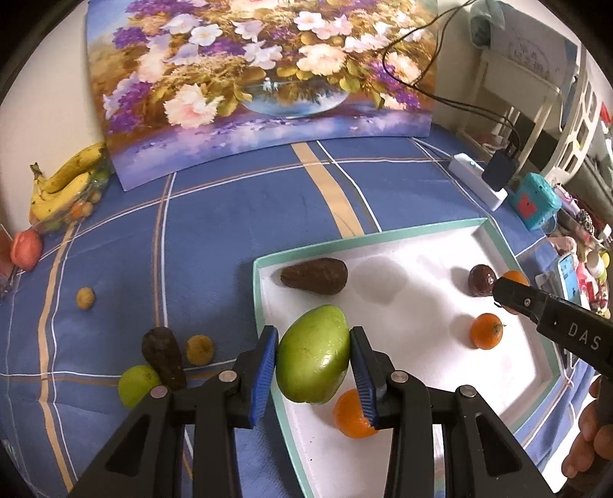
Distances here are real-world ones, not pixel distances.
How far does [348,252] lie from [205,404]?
184mm

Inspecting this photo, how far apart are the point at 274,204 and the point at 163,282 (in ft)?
0.489

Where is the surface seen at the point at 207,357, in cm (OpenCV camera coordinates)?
(-8.2, 7.1, 16.7)

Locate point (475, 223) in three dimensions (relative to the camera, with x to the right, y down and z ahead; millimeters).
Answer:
(210, -58, 241)

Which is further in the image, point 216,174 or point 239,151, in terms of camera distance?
point 239,151

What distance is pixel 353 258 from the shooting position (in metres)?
0.226

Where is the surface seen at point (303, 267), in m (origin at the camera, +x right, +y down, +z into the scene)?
(-0.005, -0.002, 0.196)

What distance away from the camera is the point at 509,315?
0.199 metres

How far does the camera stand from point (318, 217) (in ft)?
0.823

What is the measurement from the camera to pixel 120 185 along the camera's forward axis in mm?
297

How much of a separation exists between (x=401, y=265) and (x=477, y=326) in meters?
0.100

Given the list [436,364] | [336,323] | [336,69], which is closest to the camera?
[336,323]

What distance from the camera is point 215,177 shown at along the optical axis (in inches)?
11.46

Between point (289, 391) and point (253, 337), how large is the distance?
10.3 centimetres

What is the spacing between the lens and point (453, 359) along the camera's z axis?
17.7cm

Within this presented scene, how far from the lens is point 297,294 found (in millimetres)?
207

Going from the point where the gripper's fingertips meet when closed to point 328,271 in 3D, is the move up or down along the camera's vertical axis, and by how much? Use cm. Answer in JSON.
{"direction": "up", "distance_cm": 3.3}

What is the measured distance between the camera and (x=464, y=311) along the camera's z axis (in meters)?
0.202

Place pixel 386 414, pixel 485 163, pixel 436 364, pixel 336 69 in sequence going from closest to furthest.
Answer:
1. pixel 386 414
2. pixel 436 364
3. pixel 336 69
4. pixel 485 163

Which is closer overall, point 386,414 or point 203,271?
point 386,414

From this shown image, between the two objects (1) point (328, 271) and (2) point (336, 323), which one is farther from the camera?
(1) point (328, 271)

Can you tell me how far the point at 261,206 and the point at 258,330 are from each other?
152 millimetres

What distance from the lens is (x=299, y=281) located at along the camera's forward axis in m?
0.195

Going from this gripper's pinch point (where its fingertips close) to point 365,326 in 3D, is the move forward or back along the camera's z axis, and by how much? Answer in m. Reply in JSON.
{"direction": "forward", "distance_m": 0.064}

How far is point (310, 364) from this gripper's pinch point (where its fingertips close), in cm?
4.0

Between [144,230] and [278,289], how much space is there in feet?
0.640

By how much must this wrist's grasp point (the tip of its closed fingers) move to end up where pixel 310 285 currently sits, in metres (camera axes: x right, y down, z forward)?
(0.001, -0.021, 0.064)
